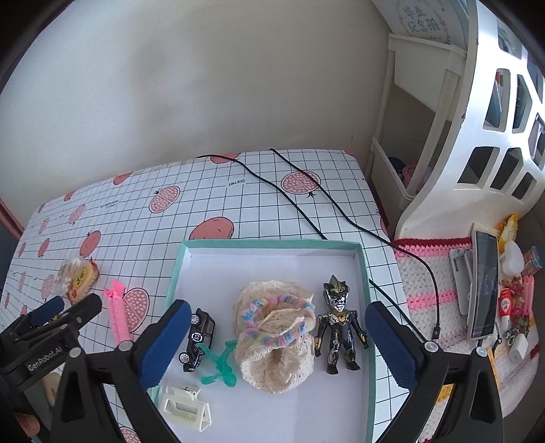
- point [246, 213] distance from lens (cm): 31.8
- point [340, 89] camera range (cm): 34.9
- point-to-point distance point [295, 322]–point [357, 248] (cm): 12.4
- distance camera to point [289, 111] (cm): 40.5
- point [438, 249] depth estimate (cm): 26.2
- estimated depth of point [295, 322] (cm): 17.6
